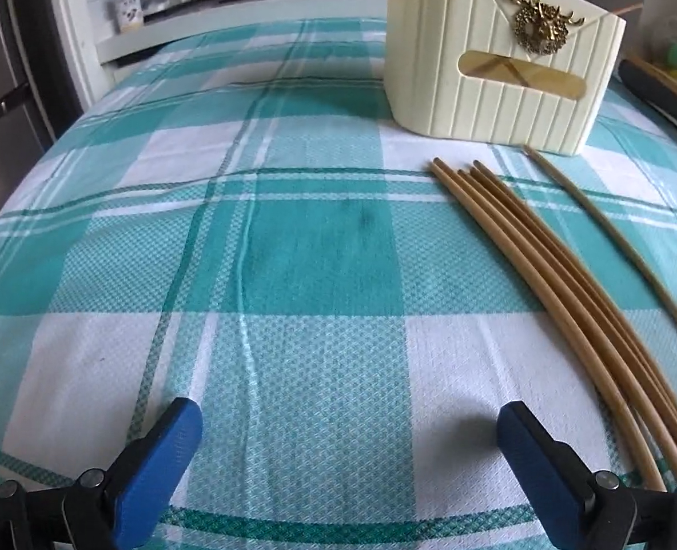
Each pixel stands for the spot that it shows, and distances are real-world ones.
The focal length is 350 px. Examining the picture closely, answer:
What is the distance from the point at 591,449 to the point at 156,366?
0.168m

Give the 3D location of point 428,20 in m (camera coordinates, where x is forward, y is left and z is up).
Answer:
(0.164, -0.051, 0.152)

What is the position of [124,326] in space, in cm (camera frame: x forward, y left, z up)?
(13.1, 9.2, -2.0)

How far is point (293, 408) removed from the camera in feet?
0.363

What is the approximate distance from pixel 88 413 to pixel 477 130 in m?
0.270

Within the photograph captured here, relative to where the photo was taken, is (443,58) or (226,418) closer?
(226,418)

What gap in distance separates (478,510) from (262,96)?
32.0cm

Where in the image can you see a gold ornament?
(542,26)

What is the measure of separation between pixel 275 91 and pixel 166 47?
43.6 cm

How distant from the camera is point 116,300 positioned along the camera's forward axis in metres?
0.140

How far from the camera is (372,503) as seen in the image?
3.54 inches

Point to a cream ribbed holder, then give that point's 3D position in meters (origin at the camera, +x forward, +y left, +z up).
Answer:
(494, 63), at (0.177, -0.095, 0.135)

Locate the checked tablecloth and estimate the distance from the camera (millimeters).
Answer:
(294, 269), 149 millimeters

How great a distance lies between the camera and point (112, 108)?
1.044 feet

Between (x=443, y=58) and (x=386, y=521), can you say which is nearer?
(x=386, y=521)

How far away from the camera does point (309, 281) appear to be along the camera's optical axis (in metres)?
0.145

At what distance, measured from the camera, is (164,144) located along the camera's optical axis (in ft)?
0.761

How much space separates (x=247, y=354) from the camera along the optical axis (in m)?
0.124

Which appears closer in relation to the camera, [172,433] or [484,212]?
[172,433]

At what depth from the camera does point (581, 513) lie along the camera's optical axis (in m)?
0.049
